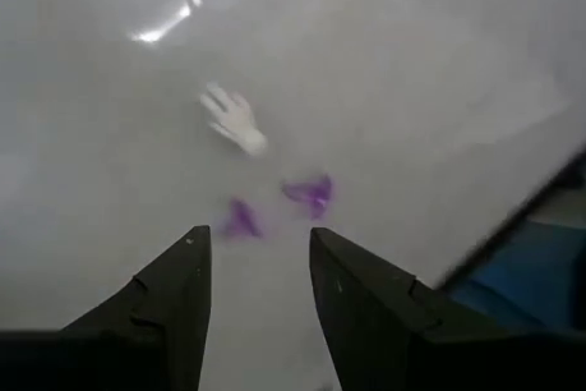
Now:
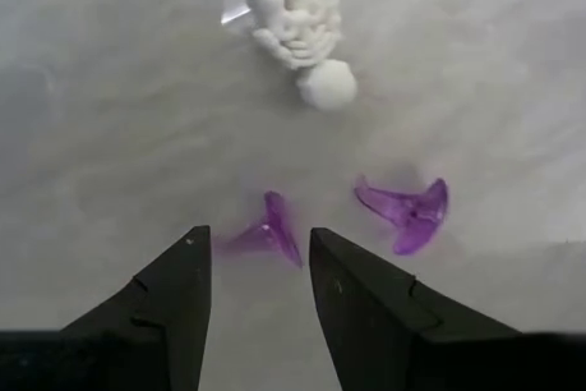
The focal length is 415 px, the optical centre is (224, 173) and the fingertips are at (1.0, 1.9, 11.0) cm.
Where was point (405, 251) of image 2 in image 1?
[316, 216]
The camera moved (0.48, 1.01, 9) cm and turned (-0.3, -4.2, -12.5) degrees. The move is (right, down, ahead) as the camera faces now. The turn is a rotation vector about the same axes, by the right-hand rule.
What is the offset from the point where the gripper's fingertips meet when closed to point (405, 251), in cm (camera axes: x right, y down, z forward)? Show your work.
Match in image 1: (316, 216)
Lens distortion: small
Corrected for the turn = (316, 216) rotated by (0.3, 4.2, 12.5) degrees = (337, 237)
Shift in x = 337 - 405 = -68 px
Pixels from centre = 337 - 224 = 113 px
Depth = (focal length * move right - pixels from centre * move ahead) / shift = (415 * 0.48 - 113 * 9) / (-68) = (199.2 - 1017) / (-68) = -817.8 / (-68) = 12.0 cm
Right of the camera = (x - centre x) * depth / focal length = (405 - 224) * 12.0 / 415 = 5.2 cm
Down from the camera = (y - centre y) * depth / focal length = (251 - 173) * 12.0 / 415 = 2.3 cm
From the fingertips = (right, down, depth) - fingertips = (5.2, 2.3, 12.0) - (1.0, 1.9, 11.0) = (4.2, 0.4, 1.0) cm
Between the fingers? maybe
